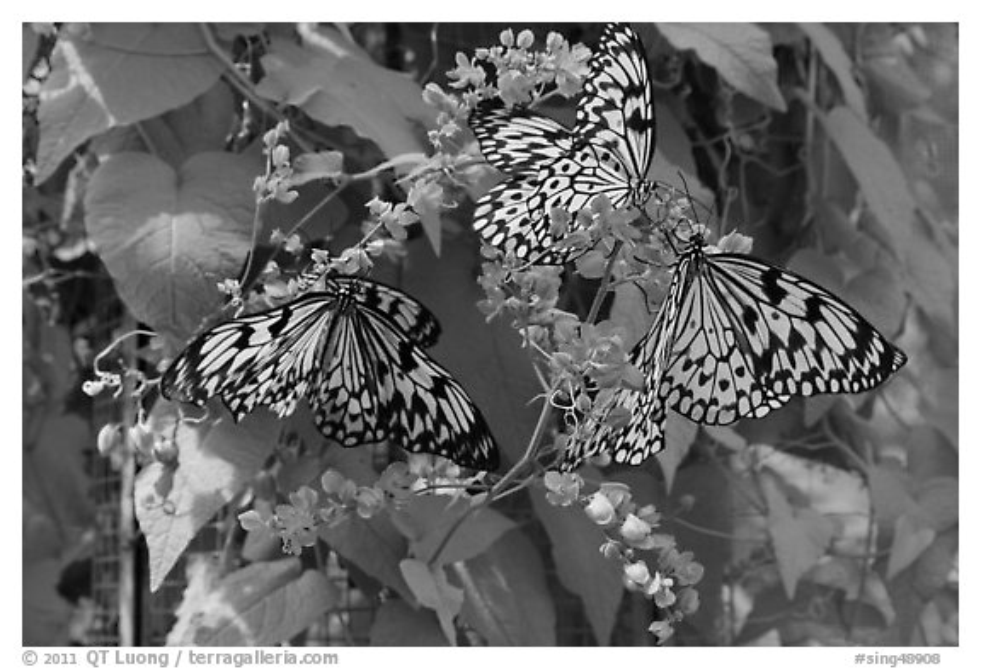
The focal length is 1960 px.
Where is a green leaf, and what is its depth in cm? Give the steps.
Location: (474, 339)
Edge pixels: (419, 239), (527, 443)
Apparent size = √((527 - 419)² + (443 - 239)²) = 231 px
Actual size ≈ 9.1 cm
Distance = focal length · actual size / apparent size = 1960 · 9.1 / 231 = 77.2 cm
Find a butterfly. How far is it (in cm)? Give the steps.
Location: (738, 351)
Edge pixels: (561, 463), (857, 314)
Apparent size = √((857 - 561)² + (463 - 314)²) = 331 px
Actual size ≈ 11.6 cm
Distance = focal length · actual size / apparent size = 1960 · 11.6 / 331 = 68.7 cm
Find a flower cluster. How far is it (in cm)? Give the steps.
Location: (351, 499)
Edge pixels: (246, 530), (477, 477)
Apparent size = √((477 - 246)² + (530 - 477)²) = 237 px
Actual size ≈ 8.3 cm
Distance = focal length · actual size / apparent size = 1960 · 8.3 / 237 = 68.6 cm
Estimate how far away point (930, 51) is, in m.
0.99
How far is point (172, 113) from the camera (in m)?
0.79
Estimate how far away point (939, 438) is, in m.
0.94
